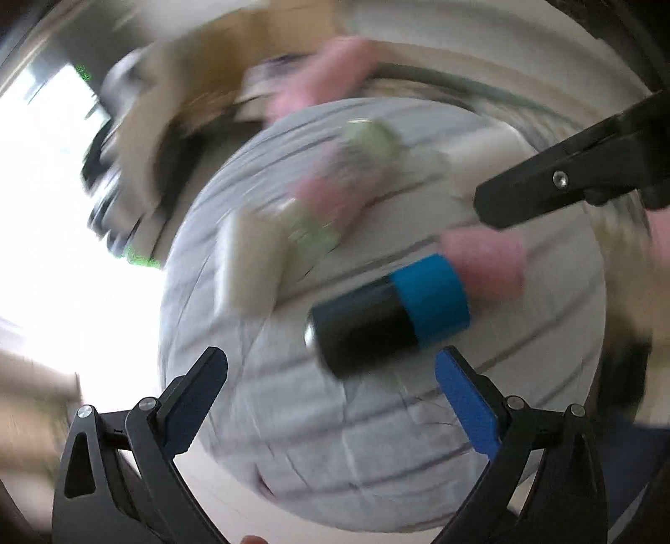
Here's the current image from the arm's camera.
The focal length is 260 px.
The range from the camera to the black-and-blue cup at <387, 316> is 0.164m.
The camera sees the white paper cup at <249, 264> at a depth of 0.213m.
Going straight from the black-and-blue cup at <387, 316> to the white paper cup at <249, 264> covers 0.122m.
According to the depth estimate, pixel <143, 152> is 1.073m from the camera.
